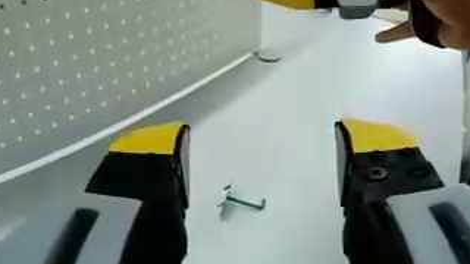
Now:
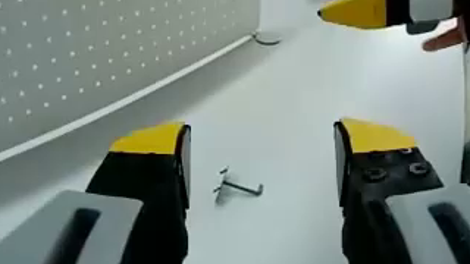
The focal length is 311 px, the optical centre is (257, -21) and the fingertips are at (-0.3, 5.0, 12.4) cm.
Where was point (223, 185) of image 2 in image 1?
[227, 201]
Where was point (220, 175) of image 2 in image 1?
[224, 191]
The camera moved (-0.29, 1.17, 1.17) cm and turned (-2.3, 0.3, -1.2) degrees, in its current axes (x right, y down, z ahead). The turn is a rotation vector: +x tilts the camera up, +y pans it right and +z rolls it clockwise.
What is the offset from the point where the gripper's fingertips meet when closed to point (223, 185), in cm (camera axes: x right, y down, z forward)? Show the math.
In image 1: (227, 201)
Lens distortion: too large to triangulate
Depth by eye ~ 26.4 cm
Right of the camera ~ -3.4 cm
Down from the camera ~ 20.9 cm
Offset = (right, down, depth) - fingertips = (-3.4, 20.9, 26.4) - (-0.3, 5.0, 12.4) = (-3.1, 15.9, 14.0) cm
If I closed now, would that point be between the fingertips? no
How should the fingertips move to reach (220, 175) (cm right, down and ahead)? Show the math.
In image 1: (224, 191)
Lens distortion: too large to triangulate
Depth by eye ~ 27.7 cm
Right of the camera ~ -3.8 cm
Down from the camera ~ 20.4 cm
Offset = (right, down, depth) - fingertips = (-3.8, 20.4, 27.7) - (-0.3, 5.0, 12.4) = (-3.5, 15.4, 15.3) cm
If I closed now, would that point be between the fingertips? no
